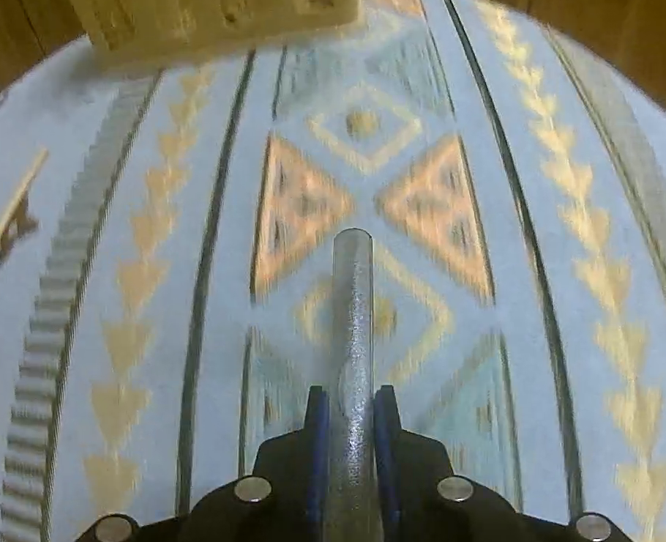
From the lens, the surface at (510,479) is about 126 mm away.
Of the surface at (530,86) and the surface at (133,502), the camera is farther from the surface at (530,86).
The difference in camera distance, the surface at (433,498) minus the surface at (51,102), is -194 mm.
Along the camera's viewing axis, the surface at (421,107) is 215 mm out.
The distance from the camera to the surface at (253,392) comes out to 150 mm.
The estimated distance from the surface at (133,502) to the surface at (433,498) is 112 mm.
